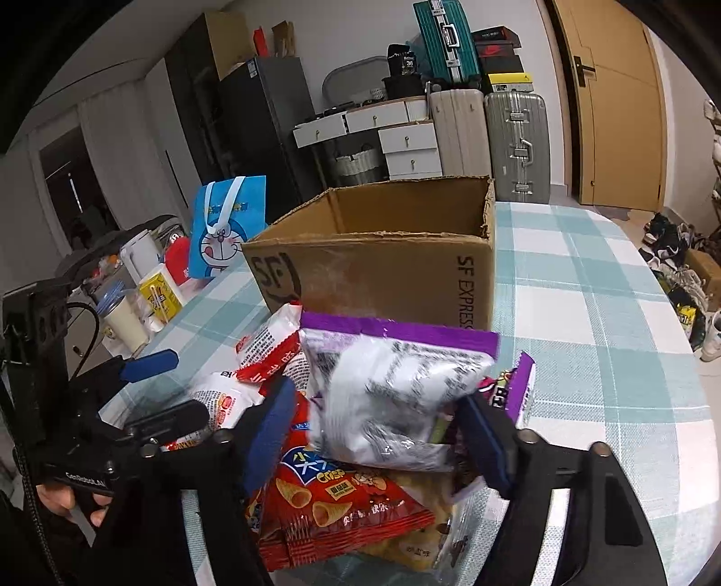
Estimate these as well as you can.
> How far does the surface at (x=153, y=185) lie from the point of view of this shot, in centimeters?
224.6 cm
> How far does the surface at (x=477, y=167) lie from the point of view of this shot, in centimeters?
142.5 cm
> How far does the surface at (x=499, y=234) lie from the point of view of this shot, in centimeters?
35.9 cm
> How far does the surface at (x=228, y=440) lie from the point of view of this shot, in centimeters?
6.9 cm
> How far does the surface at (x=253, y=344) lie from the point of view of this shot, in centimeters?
17.7 cm
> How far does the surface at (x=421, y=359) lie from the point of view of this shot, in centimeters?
10.3 cm
